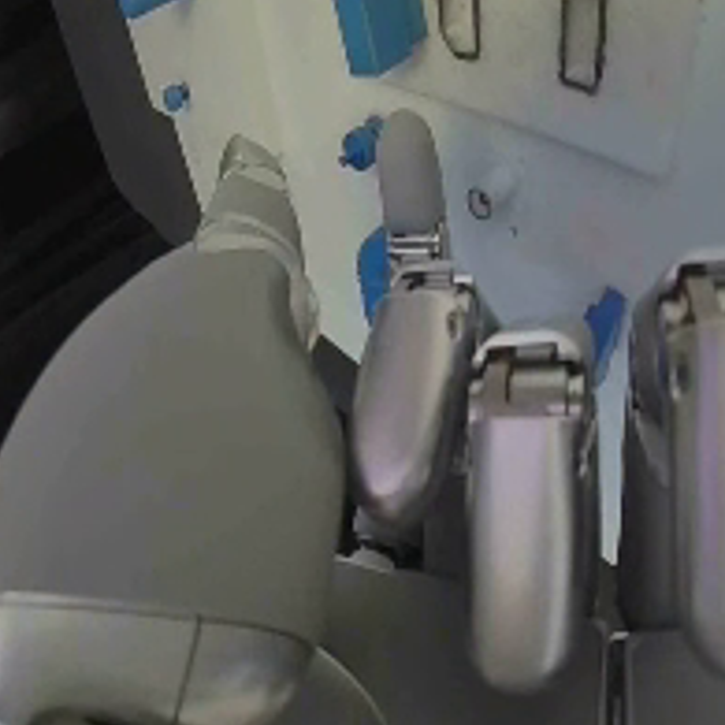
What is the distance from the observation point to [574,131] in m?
0.12

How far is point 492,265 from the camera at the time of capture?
0.539 feet

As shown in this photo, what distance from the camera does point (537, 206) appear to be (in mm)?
139

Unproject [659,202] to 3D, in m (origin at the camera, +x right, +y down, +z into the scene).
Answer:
(0.075, -0.030, 0.112)

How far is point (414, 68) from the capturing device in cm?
14.1

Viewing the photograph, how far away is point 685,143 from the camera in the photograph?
10.0 centimetres

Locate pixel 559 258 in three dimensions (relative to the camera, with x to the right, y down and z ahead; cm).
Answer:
(5.9, -2.4, 14.3)

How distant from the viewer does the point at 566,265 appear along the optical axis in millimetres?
142

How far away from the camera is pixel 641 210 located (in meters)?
0.12

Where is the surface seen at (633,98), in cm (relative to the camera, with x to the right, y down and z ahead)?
(6.4, -4.7, 10.2)

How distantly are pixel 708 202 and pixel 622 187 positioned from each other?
2.2 cm

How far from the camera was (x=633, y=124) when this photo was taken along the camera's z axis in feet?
0.34

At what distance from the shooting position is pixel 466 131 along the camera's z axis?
14.2cm
